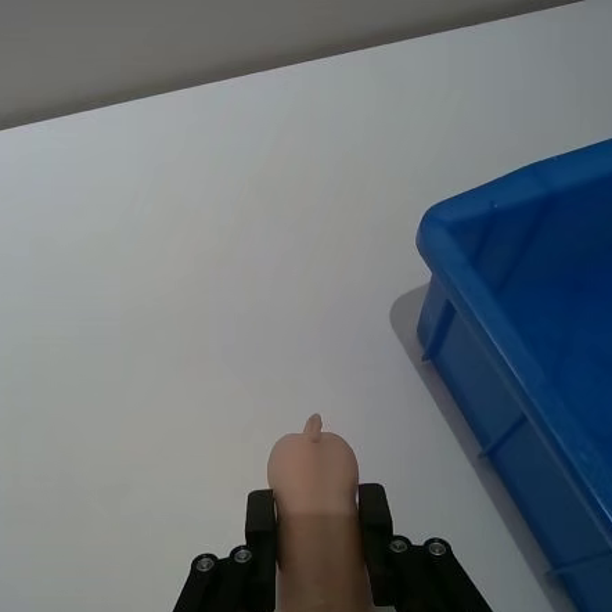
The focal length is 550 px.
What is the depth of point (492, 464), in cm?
20.9
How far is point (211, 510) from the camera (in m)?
0.199
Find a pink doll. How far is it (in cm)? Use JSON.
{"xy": [313, 513], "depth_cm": 16.4}
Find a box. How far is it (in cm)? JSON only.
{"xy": [575, 248], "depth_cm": 22.7}
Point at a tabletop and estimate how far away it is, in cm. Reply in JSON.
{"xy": [132, 277], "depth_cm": 24.3}
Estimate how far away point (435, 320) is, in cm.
20.1
